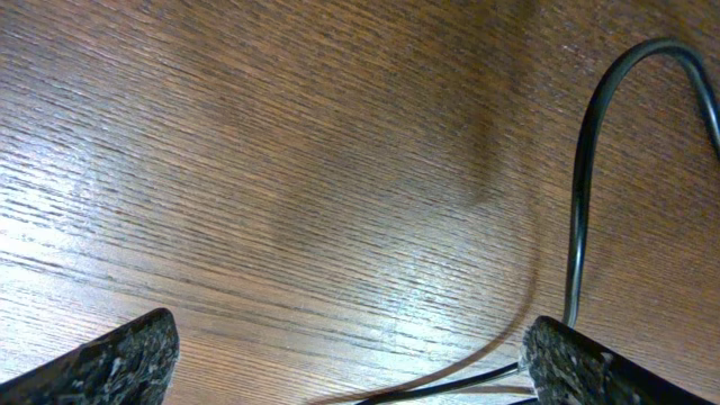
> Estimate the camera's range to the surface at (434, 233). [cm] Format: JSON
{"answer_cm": 12}
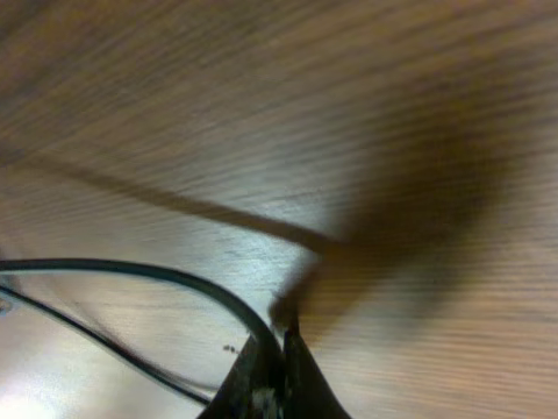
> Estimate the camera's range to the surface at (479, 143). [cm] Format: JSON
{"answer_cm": 5}
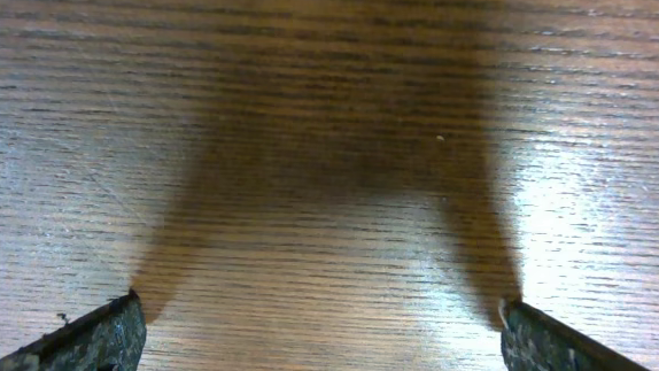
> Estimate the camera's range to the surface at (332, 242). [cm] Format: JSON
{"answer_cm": 9}
